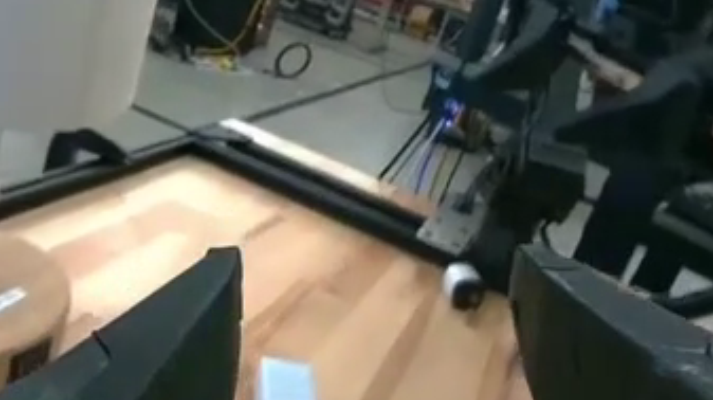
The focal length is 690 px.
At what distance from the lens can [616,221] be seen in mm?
982

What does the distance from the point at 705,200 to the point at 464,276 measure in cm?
47.3

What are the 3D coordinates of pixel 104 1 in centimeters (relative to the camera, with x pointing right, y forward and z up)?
(-11.3, 29.7, 8.9)

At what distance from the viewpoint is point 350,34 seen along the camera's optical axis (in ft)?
17.52

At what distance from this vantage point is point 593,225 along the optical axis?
1.00m

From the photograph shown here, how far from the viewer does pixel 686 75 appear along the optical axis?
1.242 ft

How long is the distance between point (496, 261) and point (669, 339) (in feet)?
2.10

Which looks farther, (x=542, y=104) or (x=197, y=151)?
(x=197, y=151)

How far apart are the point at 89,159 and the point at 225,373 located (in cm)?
61.5

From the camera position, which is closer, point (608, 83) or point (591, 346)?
point (591, 346)

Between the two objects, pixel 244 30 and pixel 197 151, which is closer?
pixel 197 151

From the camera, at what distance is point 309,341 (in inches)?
20.90

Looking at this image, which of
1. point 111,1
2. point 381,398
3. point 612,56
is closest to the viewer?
point 111,1

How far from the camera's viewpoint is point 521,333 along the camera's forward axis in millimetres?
105

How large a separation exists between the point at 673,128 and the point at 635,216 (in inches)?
24.03

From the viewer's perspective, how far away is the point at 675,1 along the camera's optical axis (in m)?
0.40

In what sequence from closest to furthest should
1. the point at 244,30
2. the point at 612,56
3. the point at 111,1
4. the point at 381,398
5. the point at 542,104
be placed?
the point at 111,1 → the point at 612,56 → the point at 381,398 → the point at 542,104 → the point at 244,30

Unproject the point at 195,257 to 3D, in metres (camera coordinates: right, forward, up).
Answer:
(-0.139, 0.587, -0.048)

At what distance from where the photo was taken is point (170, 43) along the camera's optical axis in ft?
14.81

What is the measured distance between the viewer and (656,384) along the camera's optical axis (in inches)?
2.81

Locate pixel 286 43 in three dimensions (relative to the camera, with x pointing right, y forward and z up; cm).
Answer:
(-55.5, 531.6, 123.6)

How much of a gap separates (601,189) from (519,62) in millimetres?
594

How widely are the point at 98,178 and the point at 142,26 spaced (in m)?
0.34
